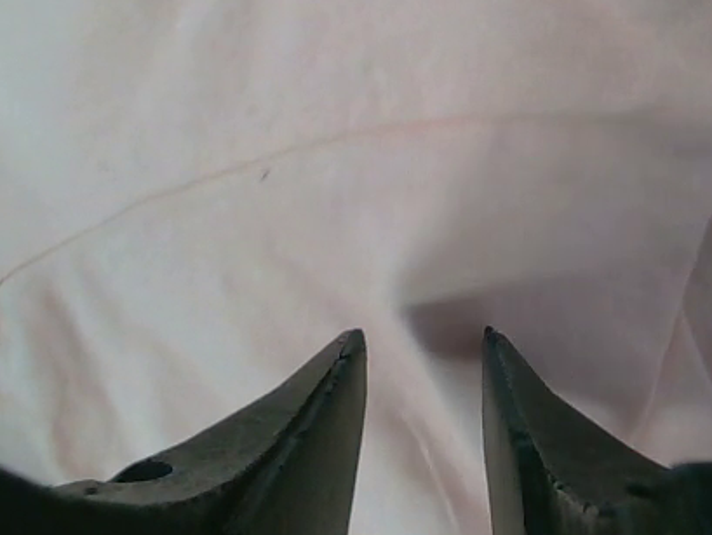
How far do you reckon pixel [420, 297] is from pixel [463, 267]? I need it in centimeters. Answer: About 1.5 centimeters.
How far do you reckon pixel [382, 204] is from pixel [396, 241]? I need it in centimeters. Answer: About 0.9 centimeters.
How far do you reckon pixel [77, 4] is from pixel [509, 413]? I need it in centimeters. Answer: About 15.0 centimeters.
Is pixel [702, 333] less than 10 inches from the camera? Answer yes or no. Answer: yes
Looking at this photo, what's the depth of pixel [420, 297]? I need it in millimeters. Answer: 166 millimeters from the camera.
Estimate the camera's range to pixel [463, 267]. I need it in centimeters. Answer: The camera is 15.7 centimeters from pixel [463, 267].
